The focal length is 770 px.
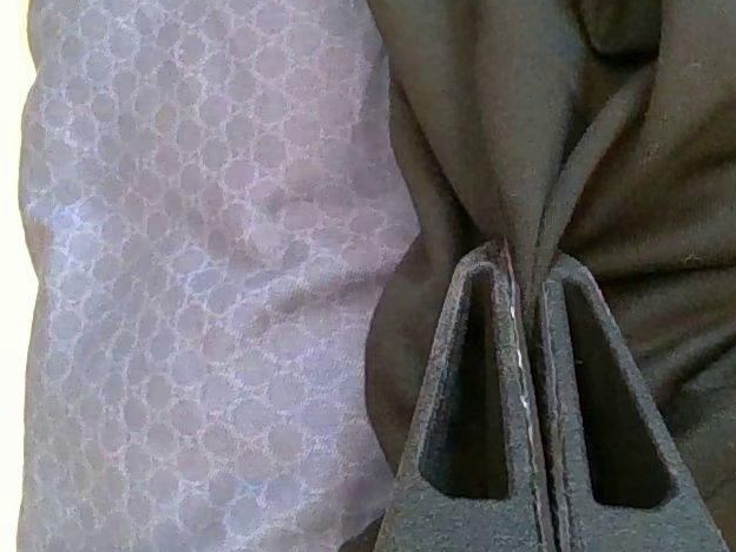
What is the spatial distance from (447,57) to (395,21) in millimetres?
12

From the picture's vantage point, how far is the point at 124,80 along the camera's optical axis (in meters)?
0.17

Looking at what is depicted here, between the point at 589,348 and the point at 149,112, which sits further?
the point at 149,112

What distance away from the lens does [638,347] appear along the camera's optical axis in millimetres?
126

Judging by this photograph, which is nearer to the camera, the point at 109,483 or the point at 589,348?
the point at 589,348

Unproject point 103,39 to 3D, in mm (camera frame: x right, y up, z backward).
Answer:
(-58, 53, -179)

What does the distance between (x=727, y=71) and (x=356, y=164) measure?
0.07 metres

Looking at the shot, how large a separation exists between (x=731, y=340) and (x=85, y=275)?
0.13 meters

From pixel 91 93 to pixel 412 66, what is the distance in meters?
0.08

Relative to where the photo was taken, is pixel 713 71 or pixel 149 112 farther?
pixel 149 112

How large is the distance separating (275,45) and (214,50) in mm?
14

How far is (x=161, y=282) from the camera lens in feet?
0.53

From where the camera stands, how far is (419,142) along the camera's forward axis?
13.7 cm

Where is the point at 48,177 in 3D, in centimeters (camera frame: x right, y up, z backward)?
(-7.3, 2.3, -18.5)

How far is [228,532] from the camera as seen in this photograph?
0.14 meters

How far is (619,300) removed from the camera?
0.13 meters

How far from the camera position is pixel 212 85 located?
16.3 centimetres

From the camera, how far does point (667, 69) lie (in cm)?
12.1

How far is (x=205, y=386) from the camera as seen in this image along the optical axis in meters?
0.15

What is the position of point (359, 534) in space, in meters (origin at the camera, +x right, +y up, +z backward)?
(-0.001, -0.046, -0.136)

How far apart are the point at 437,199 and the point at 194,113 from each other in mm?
61
